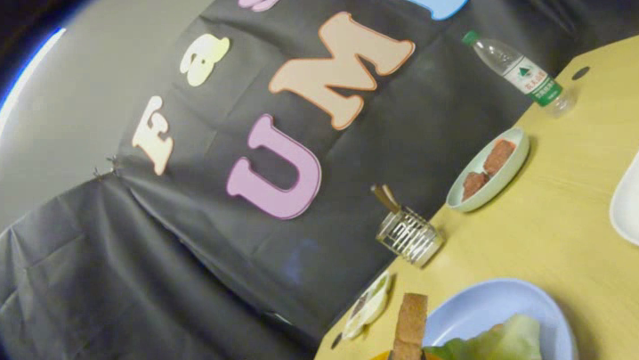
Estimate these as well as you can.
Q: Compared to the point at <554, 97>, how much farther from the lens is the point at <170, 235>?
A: About 0.745 metres
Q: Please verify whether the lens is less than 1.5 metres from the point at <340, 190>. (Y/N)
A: Y
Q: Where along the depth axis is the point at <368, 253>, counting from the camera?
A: About 0.885 metres
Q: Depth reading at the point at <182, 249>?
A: About 1.078 metres
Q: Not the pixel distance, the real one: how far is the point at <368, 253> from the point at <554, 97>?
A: About 0.727 metres
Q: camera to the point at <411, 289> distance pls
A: About 0.433 metres
